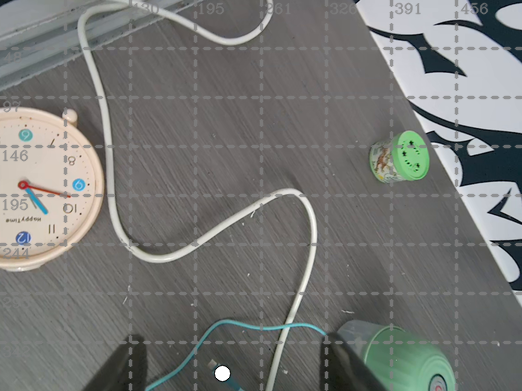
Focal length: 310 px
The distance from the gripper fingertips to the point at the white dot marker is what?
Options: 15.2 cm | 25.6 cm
25.6 cm

